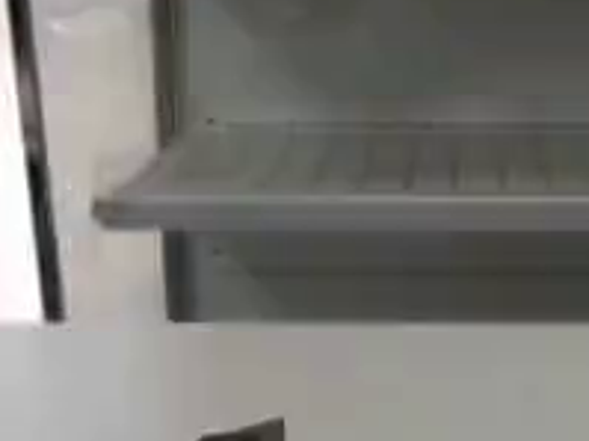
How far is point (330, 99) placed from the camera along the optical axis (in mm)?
1494

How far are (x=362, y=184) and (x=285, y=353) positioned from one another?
2.053 ft

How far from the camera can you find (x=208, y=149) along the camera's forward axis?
54.59 inches

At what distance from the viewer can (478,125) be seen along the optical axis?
144.9 centimetres

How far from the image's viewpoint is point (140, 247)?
1.551 m

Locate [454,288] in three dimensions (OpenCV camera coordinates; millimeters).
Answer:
(250, 105, 1504)

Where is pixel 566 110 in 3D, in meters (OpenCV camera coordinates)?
(0.411, -0.165, 1.437)

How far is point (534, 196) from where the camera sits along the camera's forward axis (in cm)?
110.4

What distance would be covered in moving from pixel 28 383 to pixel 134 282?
986 mm

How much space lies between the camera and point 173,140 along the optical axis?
5.019ft

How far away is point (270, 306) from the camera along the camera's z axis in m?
1.568

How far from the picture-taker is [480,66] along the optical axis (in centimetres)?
144.0

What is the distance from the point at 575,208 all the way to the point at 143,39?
2.486 feet

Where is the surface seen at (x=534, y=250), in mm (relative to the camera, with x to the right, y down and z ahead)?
(366, 45, 1460)

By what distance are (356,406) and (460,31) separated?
3.385ft

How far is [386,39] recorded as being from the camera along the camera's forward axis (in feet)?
4.777
